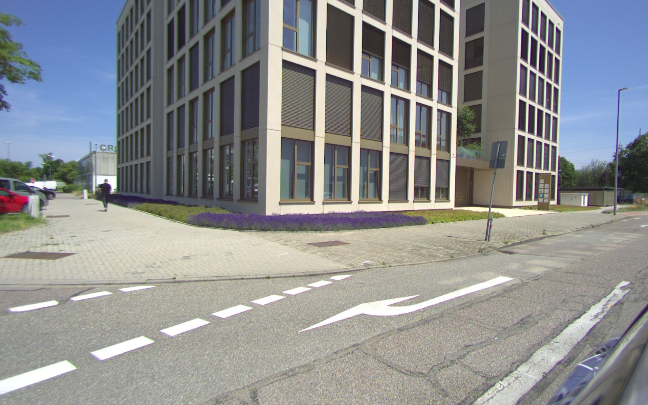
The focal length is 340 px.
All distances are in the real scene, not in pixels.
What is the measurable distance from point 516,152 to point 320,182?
1015 inches

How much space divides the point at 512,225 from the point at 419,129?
9.00m

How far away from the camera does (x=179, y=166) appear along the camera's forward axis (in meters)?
26.0

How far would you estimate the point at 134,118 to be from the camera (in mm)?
37483

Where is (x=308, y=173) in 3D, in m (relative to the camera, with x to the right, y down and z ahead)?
(-0.56, -1.28, 17.53)

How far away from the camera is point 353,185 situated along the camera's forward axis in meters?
19.0

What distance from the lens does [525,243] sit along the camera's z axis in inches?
470

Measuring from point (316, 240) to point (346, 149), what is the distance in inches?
388

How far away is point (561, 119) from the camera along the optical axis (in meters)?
42.4

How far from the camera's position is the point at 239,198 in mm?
17618

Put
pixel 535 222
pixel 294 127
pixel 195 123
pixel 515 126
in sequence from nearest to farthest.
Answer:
1. pixel 294 127
2. pixel 535 222
3. pixel 195 123
4. pixel 515 126

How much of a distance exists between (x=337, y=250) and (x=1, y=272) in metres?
7.06

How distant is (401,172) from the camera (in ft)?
72.2

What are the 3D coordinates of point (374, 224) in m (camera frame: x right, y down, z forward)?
(2.29, 1.05, 14.05)

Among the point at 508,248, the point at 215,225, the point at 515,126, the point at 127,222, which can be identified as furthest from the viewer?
the point at 515,126

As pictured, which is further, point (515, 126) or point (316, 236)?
point (515, 126)

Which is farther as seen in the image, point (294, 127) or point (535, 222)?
point (535, 222)

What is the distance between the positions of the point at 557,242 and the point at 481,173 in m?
26.0

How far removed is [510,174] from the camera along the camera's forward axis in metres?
34.1

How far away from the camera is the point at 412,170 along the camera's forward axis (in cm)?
2247

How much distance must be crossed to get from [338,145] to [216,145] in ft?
23.5

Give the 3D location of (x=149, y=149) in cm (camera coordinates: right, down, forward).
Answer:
(-1709, -477, 3355)

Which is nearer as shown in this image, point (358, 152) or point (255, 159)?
point (255, 159)
